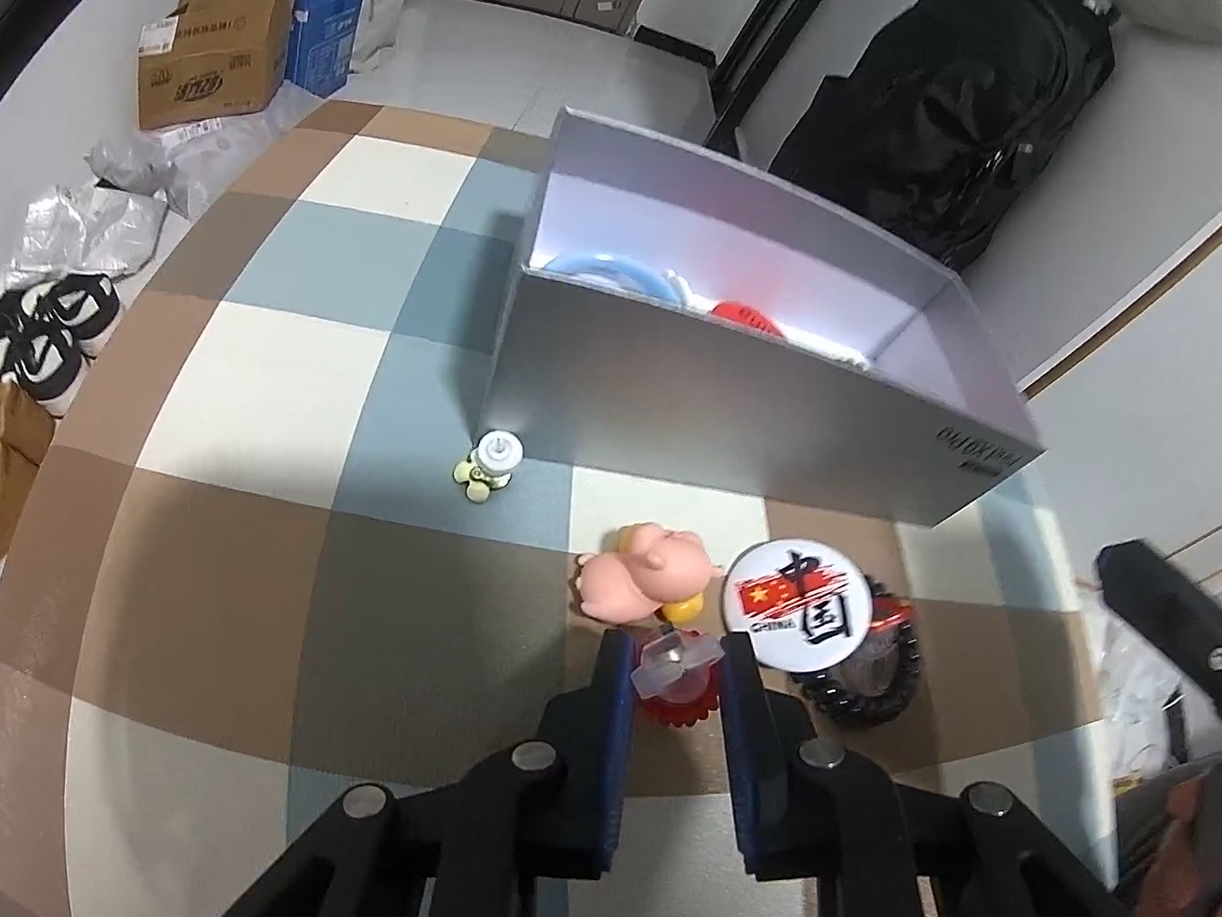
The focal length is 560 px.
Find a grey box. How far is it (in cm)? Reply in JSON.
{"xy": [606, 377], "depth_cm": 12.6}
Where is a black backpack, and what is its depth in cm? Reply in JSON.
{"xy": [966, 93], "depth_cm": 30.8}
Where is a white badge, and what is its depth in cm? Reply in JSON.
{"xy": [801, 601], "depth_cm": 15.2}
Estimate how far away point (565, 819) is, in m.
0.067
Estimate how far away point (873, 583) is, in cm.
17.6
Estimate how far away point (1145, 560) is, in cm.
9.1
